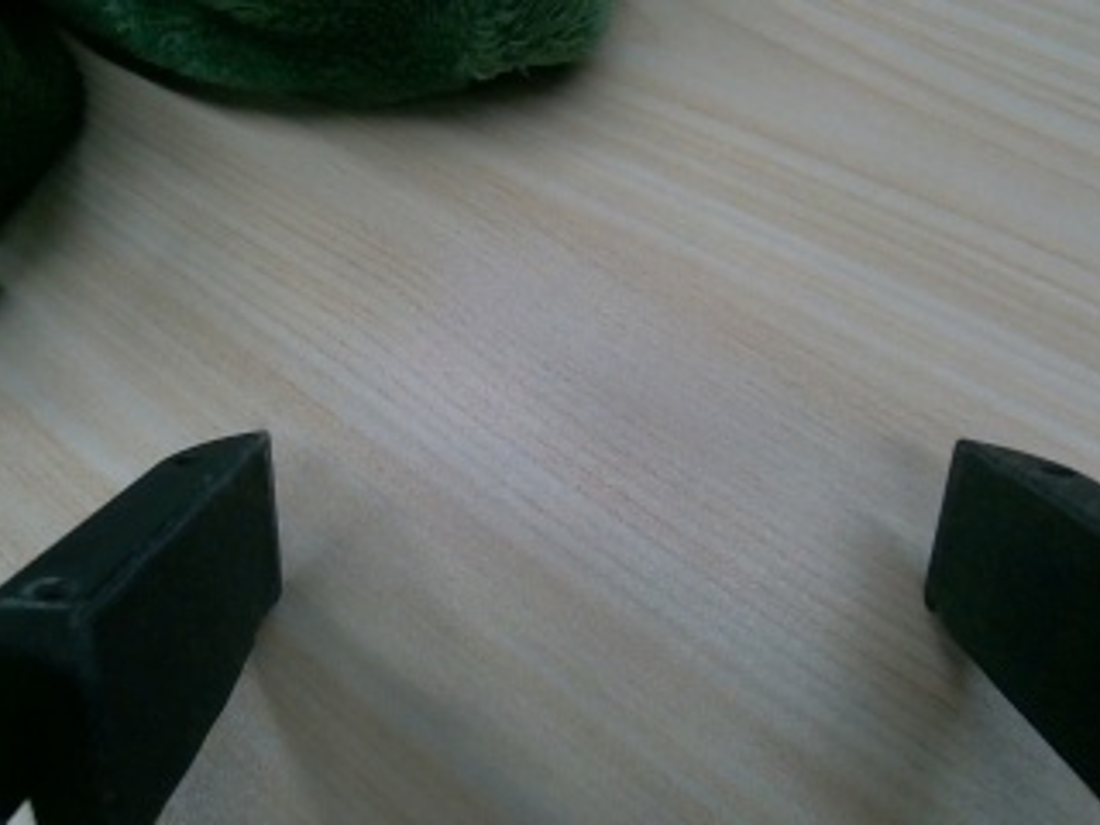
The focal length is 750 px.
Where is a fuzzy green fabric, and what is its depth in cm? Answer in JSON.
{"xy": [328, 49], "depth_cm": 13.0}
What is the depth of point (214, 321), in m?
0.122
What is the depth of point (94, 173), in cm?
13.7
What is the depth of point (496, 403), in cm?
11.5
